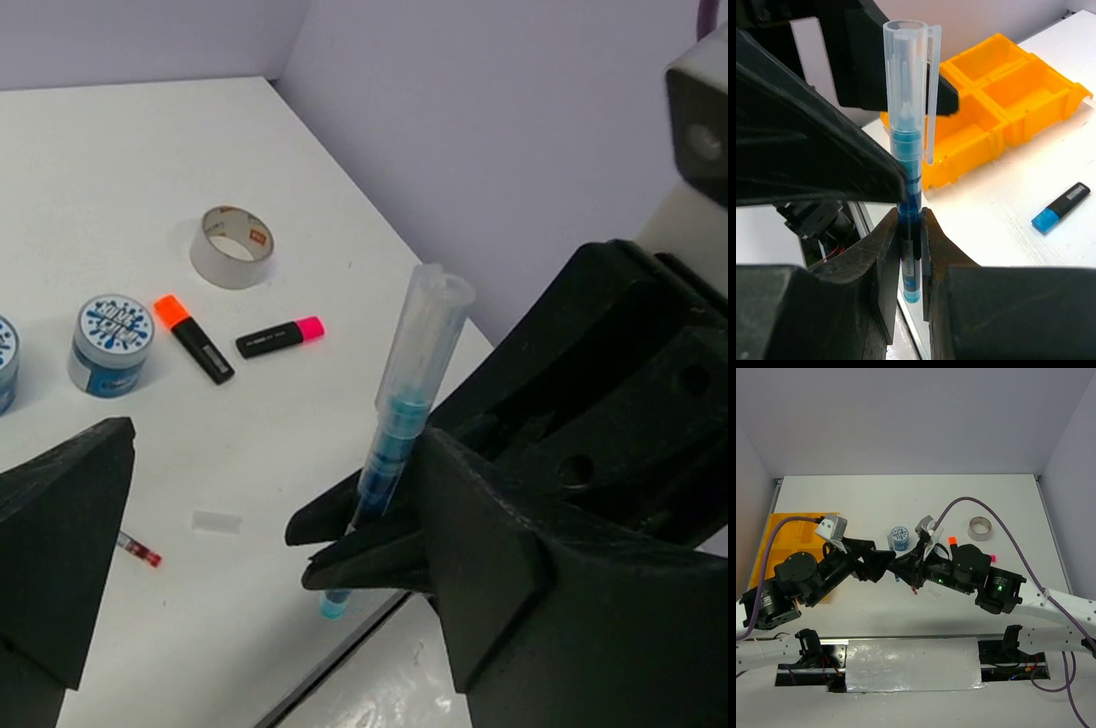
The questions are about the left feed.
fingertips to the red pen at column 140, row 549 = 0.361 m
